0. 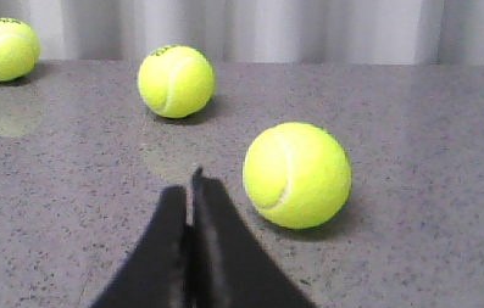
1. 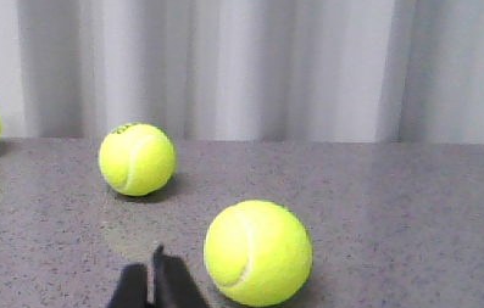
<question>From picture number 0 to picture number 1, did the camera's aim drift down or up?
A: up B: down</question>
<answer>A</answer>
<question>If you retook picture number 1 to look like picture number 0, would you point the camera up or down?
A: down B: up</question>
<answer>A</answer>
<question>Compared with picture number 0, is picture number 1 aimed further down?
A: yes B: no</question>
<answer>B</answer>
